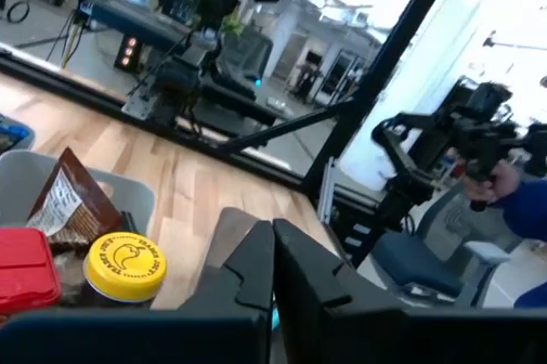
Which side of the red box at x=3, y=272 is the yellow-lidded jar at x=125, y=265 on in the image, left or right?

right

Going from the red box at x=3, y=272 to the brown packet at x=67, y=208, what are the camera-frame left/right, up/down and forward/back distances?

right 2 mm, then up 28 mm, then forward 67 mm

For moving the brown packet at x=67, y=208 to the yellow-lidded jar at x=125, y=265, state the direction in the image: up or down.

down

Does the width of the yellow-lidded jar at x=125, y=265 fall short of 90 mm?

yep

